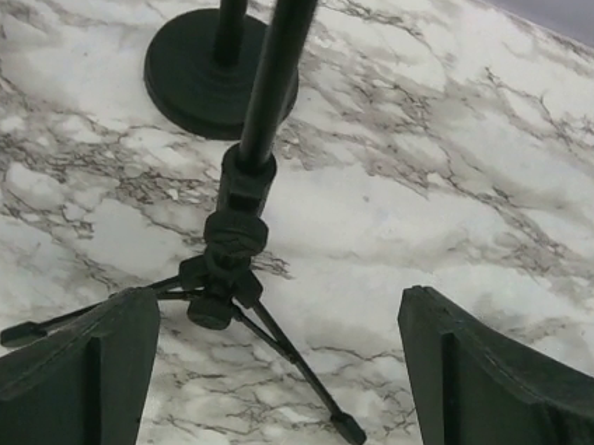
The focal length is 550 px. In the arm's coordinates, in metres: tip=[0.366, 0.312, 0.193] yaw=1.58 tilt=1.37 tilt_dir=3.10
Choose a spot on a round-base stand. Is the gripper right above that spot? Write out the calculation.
Round-base stand: at (201, 94)
Spot straight below the gripper: (222, 415)
Gap right in the image ~ -0.028 m
Gap up in the image ~ 0.203 m
Image right, in the arm's axes = (cos(yaw), sin(yaw)) = (cos(1.58), sin(1.58)) = (-0.009, 1.000)
Image up, in the arm's axes = (-sin(yaw), cos(yaw)) = (-1.000, -0.009)
Move = gap right * image right + gap up * image up = -0.028 * (-0.009, 1.000) + 0.203 * (-1.000, -0.009) = (-0.203, -0.030) m
Target = tip + move = (0.366, 0.312) + (-0.203, -0.030) = (0.163, 0.282) m
Length of the move = sqrt((-0.203)**2 + (-0.030)**2) = 0.205 m
Lined up (within 0.02 m)? 0.205 >= 0.02, so no
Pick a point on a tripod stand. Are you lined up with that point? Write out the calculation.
Tripod stand: at (219, 283)
Spot straight below the gripper: (222, 415)
Gap right in the image ~ -0.011 m
Gap up in the image ~ 0.051 m
Image right, in the arm's axes = (cos(yaw), sin(yaw)) = (cos(1.58), sin(1.58)) = (-0.009, 1.000)
Image up, in the arm's axes = (-sin(yaw), cos(yaw)) = (-1.000, -0.009)
Move = gap right * image right + gap up * image up = -0.011 * (-0.009, 1.000) + 0.051 * (-1.000, -0.009) = (-0.051, -0.011) m
Target = tip + move = (0.366, 0.312) + (-0.051, -0.011) = (0.315, 0.301) m
Length of the move = sqrt((-0.051)**2 + (-0.011)**2) = 0.052 m
Lined up (within 0.02 m)? 0.052 >= 0.02, so no
